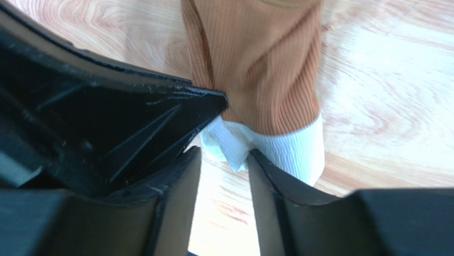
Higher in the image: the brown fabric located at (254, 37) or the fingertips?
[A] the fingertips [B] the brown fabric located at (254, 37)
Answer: [B] the brown fabric located at (254, 37)
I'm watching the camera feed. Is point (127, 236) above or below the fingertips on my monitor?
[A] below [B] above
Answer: [A] below
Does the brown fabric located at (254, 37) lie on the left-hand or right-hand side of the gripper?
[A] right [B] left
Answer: [A] right
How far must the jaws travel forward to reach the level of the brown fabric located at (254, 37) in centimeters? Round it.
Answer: 3 cm
